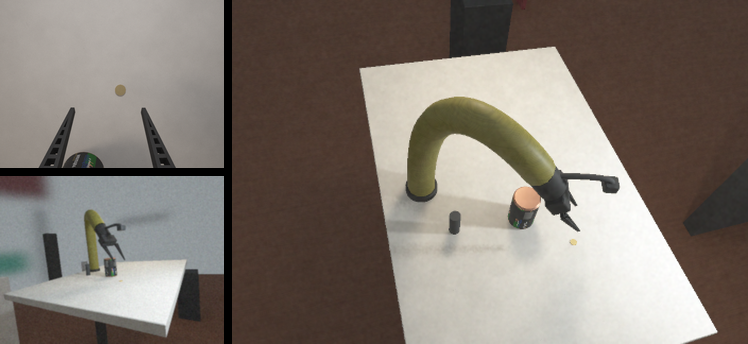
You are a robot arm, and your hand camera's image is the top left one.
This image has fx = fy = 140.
Relative to the camera, the coin sits at a depth of 10 inches.
Measured against the claw, the coin lies right.
